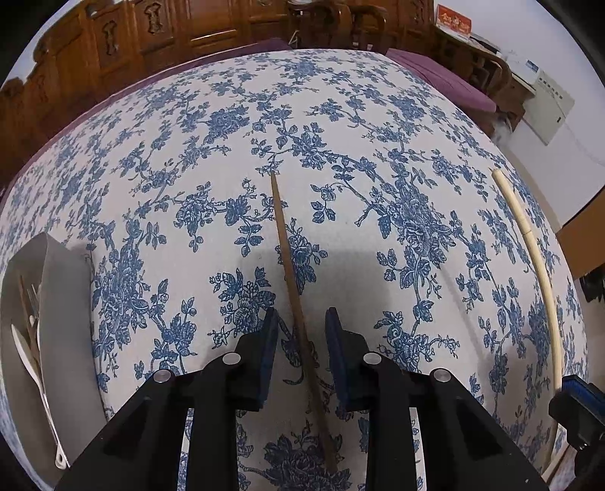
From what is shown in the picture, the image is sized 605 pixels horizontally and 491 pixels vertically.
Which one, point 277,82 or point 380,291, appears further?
point 277,82

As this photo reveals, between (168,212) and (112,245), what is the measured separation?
60 millimetres

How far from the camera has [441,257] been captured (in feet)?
0.485

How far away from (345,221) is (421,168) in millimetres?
103

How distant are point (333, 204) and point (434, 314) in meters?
0.103

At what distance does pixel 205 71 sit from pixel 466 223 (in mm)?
458

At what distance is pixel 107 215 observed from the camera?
157 mm

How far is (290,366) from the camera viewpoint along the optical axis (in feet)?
0.387

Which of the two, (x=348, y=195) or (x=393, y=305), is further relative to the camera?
(x=348, y=195)

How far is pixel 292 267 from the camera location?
0.466 feet

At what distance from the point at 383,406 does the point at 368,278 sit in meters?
0.093

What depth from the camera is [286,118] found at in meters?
0.209

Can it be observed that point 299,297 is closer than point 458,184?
Yes

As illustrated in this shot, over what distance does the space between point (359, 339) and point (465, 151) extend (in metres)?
0.266

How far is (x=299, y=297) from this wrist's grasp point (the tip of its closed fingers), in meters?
0.012

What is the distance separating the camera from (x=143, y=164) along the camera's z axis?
184mm

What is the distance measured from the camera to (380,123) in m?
0.213

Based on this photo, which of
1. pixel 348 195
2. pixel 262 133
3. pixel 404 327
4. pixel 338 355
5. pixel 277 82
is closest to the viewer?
pixel 338 355

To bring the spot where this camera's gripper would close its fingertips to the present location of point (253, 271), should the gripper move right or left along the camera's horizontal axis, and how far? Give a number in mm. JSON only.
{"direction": "left", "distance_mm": 30}

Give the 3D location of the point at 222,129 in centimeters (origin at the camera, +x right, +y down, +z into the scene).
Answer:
(-8.1, -13.0, 20.2)

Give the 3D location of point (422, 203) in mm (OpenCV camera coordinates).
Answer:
(98, -44, 167)

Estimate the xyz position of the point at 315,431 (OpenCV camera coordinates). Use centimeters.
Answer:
(0.7, 9.6, 10.2)

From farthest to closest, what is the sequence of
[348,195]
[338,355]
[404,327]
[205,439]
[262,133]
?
[262,133] > [348,195] > [404,327] > [338,355] > [205,439]

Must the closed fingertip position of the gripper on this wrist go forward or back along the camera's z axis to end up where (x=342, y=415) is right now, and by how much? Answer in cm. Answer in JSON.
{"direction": "back", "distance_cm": 2.4}

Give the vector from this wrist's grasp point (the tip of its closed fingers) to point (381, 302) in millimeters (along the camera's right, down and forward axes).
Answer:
(48, -7, 3)

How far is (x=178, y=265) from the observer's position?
140mm

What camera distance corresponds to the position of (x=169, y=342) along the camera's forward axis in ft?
0.392
